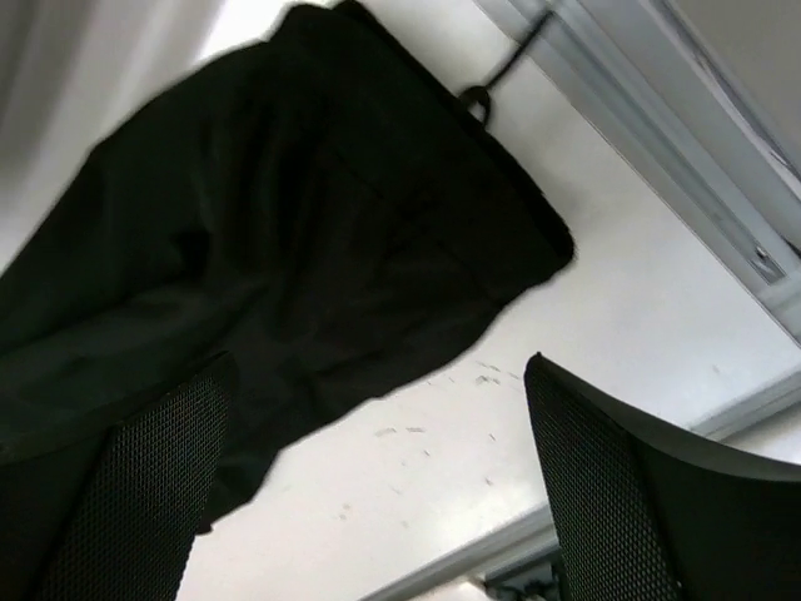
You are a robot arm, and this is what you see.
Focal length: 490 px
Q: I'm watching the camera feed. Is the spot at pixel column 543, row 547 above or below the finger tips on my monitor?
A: Below.
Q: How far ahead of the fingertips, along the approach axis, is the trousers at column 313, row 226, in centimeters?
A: 10.0 cm.
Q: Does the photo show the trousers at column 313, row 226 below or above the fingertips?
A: Above.
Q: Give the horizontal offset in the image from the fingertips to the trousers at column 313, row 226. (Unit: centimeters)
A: 3.7 cm to the left.
